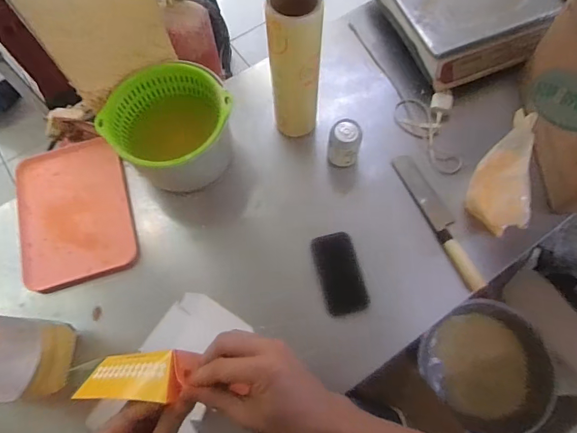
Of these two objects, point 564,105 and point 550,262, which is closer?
point 564,105

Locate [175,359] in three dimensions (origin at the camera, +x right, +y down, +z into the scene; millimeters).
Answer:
(-105, 133, 377)

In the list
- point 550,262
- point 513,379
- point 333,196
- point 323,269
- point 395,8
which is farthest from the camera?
point 513,379

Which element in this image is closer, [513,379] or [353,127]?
[353,127]

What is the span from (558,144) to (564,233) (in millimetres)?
532

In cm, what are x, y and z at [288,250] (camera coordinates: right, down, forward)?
(-0.1, 7.1, 85.7)

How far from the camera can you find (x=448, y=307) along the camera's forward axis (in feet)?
2.561

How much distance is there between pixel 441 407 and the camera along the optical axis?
112.5cm

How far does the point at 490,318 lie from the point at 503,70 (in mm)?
749

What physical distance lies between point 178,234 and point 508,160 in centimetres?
64.7

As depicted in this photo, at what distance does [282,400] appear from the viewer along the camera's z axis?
1.095 ft

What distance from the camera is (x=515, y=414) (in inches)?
51.43

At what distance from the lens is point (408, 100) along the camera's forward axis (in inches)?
36.91

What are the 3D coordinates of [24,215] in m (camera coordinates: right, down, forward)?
(-0.554, -0.002, 0.854)

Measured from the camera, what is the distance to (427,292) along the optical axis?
0.801 metres

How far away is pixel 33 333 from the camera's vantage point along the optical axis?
0.604 meters

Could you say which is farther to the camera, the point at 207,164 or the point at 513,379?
the point at 513,379

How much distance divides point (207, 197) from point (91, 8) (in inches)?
15.17

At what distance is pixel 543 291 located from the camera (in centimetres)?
145.6

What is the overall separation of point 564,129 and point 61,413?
1082 millimetres

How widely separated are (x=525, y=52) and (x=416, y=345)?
0.833m

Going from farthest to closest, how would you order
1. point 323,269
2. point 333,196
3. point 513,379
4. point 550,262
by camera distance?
1. point 513,379
2. point 550,262
3. point 333,196
4. point 323,269

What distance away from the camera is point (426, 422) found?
110.6 centimetres
